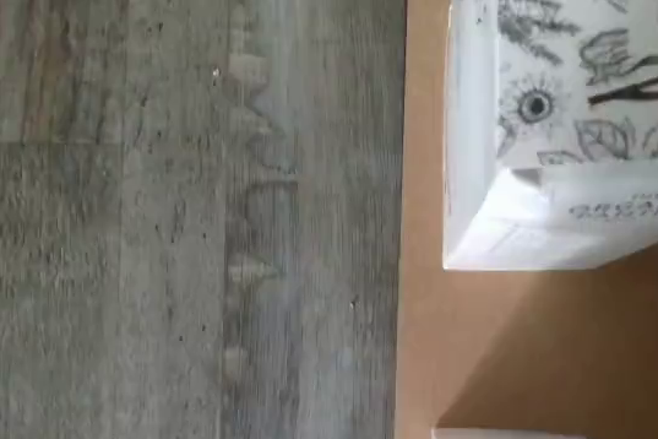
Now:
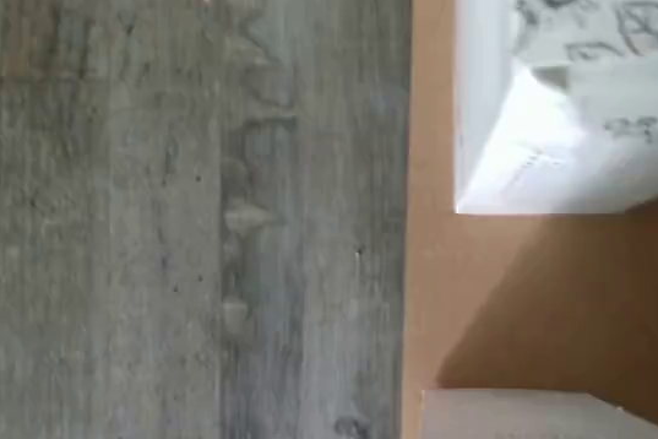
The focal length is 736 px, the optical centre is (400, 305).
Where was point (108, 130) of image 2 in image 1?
[121, 191]
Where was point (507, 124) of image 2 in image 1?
[492, 205]
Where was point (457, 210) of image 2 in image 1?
[445, 266]
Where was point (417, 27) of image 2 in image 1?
[408, 105]
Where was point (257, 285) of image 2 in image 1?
[258, 334]
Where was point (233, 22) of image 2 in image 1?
[239, 95]
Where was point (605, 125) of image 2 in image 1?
[571, 209]
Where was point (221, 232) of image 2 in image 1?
[224, 285]
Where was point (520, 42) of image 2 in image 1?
[501, 149]
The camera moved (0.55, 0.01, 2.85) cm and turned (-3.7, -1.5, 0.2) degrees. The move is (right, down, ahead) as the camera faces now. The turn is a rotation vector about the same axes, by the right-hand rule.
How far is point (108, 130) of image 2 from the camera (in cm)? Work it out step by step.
Match in image 1: (121, 191)
Lens distortion: small
Without the rotation = (121, 191) rotated by (3.7, 1.5, -0.2) degrees = (139, 144)
Disparity in x = 139 - 108 = 31 px
Pixels from centre = 139 - 400 = -261 px
Depth = (focal length * move right - pixels from centre * move ahead) / disparity = (736 * 0.55 - (-261) * 2.85) / 31 = (404.8 - (-743.85)) / 31 = 1148.65 / 31 = 37.1 cm
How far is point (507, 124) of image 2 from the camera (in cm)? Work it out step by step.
Match in image 1: (492, 205)
Lens distortion: small
Without the rotation = (492, 205) rotated by (3.7, 1.5, -0.2) degrees = (512, 155)
Disparity in y = 155 - 124 = 31 px
Pixels from centre = 155 - 305 = -150 px
Depth = (focal length * move down - pixels from centre * move ahead) / disparity = (736 * 0.01 - (-150) * 2.85) / 31 = (7.36 - (-427.5)) / 31 = 434.86 / 31 = 14.0 cm
